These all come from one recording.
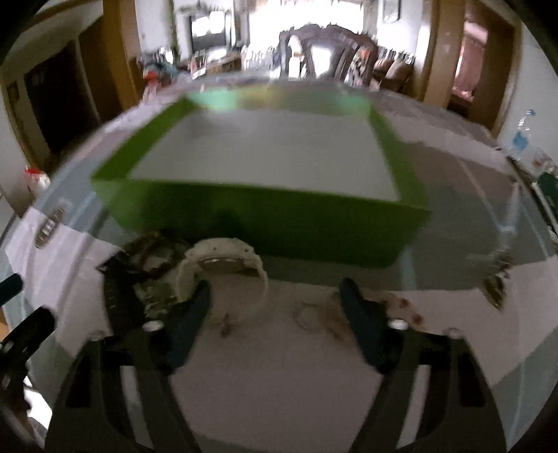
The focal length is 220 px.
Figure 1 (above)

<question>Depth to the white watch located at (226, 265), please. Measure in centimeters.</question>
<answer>16.6</answer>
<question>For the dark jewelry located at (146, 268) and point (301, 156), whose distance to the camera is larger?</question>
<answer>point (301, 156)</answer>
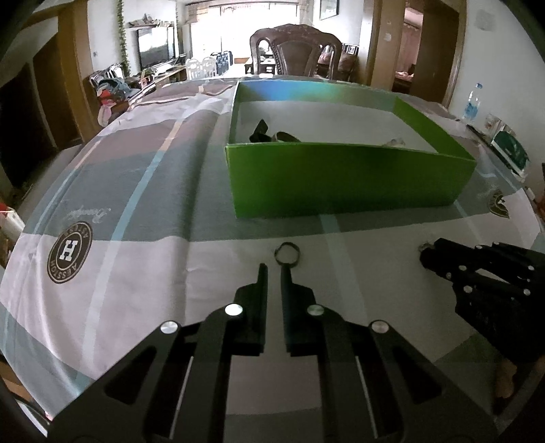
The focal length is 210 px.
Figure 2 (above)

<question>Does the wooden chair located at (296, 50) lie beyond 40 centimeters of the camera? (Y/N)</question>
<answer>Y.</answer>
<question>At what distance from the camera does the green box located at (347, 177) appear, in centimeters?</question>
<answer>15.7</answer>
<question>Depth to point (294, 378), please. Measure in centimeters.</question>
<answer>10.1</answer>
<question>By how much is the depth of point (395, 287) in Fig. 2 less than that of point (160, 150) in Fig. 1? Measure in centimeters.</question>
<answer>10.0</answer>
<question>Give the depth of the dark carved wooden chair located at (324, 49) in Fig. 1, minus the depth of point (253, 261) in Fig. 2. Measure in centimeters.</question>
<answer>54.1</answer>
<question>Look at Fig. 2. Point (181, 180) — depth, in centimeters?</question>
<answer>21.5</answer>
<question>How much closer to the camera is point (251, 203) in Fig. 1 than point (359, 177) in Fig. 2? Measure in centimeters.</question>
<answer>2.6</answer>
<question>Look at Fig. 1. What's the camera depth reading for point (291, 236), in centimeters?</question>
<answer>15.3</answer>
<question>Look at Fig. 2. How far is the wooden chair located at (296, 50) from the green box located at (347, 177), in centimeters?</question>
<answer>99.7</answer>
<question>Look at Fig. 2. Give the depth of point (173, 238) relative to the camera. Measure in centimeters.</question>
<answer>16.3</answer>
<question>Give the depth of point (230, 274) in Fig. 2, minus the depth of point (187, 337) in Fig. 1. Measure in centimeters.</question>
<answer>7.3</answer>
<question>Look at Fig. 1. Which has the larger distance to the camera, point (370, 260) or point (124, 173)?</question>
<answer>point (124, 173)</answer>
